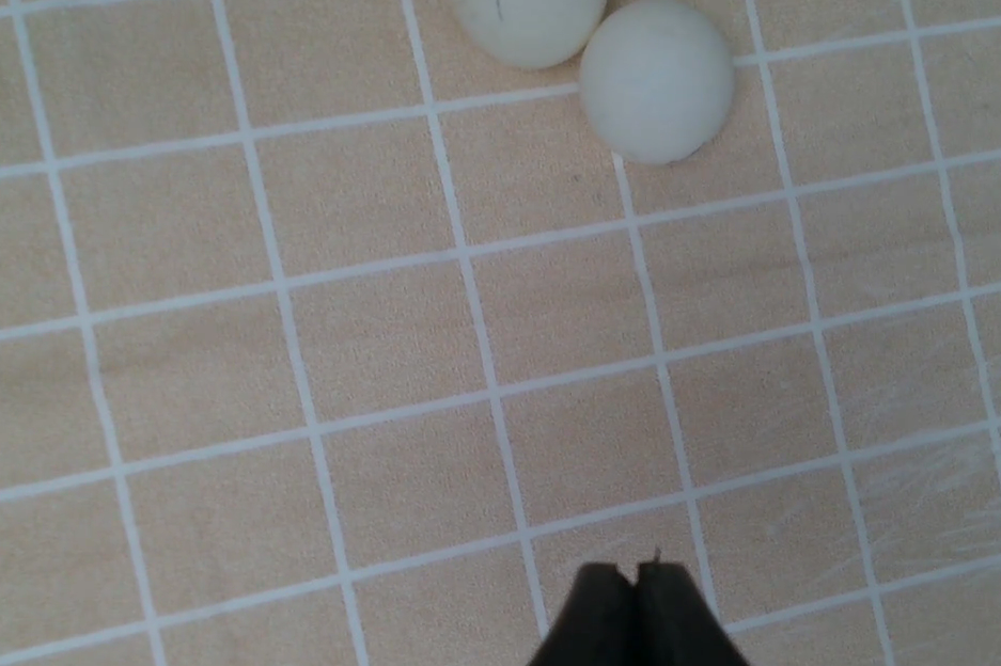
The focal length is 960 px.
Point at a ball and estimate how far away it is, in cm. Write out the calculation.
Pixel: (656, 73)
Edges: (580, 82), (734, 82)
Size in pixels = 734 - 580 = 154 px
Actual size ~ 3.9 cm
Depth = focal length * actual size / size in pixels = 960 * 3.9 / 154 = 24.3 cm
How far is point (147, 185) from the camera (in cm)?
24.4
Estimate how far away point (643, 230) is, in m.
0.268
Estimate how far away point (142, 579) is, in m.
0.242
